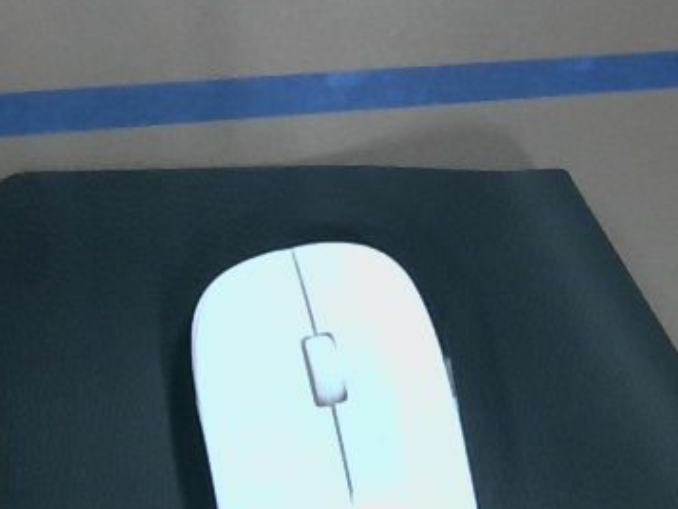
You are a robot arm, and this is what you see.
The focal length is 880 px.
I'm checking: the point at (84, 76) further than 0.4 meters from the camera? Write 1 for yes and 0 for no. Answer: 0
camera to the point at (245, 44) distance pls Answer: 0.206 meters
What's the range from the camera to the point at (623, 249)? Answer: 0.235 meters
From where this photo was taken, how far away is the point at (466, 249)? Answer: 0.218 meters
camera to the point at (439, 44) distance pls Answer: 0.218 meters
